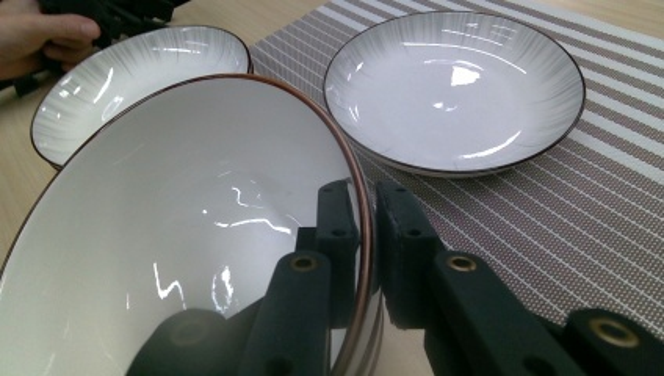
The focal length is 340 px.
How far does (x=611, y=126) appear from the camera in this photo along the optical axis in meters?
0.24

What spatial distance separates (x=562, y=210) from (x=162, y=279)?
9.38 inches

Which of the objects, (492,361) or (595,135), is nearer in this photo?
(492,361)

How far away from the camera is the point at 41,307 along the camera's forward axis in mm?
145

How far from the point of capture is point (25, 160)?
1.005ft

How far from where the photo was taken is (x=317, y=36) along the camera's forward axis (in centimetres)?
36.1

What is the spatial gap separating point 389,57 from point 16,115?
0.38 m

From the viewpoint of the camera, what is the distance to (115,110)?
1.028 feet

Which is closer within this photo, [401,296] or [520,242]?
[401,296]

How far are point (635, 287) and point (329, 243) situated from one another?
19.8 cm

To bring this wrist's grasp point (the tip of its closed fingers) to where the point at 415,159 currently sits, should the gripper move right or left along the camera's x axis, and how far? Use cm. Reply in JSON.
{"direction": "right", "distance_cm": 5.0}

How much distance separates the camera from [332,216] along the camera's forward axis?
3.33 inches

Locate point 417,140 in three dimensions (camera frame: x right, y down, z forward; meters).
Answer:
(0.064, -0.034, 0.251)

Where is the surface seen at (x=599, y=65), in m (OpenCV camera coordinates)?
(0.224, -0.102, 0.282)

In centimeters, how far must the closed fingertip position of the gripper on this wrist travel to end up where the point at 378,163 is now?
14.4

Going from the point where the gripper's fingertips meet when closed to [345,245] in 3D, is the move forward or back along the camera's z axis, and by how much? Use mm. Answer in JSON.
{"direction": "back", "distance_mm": 36}

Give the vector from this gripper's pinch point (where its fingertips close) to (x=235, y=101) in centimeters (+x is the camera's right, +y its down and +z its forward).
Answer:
(-5.6, -4.9, 5.4)

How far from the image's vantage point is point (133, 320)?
0.17 metres

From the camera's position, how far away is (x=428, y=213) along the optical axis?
0.22 metres

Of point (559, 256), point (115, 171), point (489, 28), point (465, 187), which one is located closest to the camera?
point (115, 171)

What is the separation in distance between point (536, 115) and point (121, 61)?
36.8 centimetres

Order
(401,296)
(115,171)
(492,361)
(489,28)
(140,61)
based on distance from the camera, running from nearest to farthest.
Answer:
(492,361) < (401,296) < (115,171) < (489,28) < (140,61)

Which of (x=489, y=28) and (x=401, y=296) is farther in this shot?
(x=489, y=28)

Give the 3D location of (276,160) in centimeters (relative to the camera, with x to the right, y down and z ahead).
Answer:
(-2.7, -1.3, 16.8)

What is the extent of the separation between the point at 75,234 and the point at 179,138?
0.225 ft

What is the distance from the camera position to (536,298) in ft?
0.60

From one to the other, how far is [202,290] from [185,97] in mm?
99
